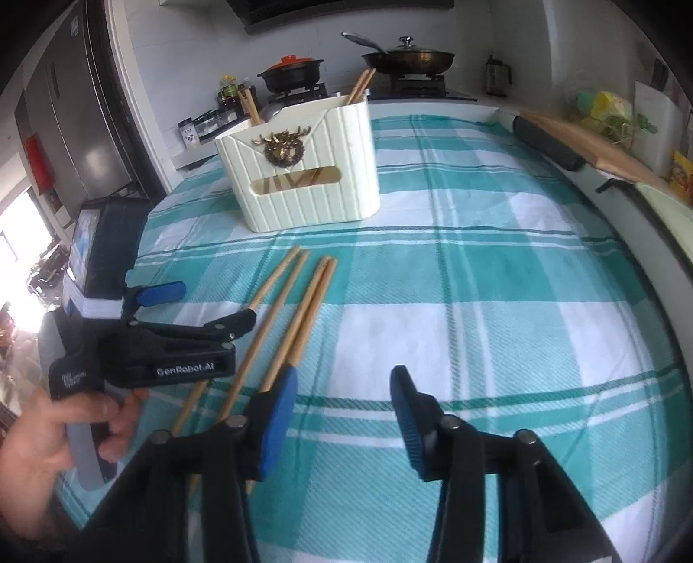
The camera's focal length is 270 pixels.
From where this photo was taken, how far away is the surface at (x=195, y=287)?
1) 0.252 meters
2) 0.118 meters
1) 0.252 meters
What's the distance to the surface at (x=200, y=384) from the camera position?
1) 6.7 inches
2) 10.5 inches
1) 6.7 inches
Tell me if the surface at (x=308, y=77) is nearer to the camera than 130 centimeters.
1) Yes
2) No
1) Yes
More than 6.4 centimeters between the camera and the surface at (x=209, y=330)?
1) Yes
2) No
1) Yes
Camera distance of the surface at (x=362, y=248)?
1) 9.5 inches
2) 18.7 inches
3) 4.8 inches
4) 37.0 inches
1) 9.5 inches
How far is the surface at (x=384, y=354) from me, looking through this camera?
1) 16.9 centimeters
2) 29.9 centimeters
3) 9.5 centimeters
1) 16.9 centimeters
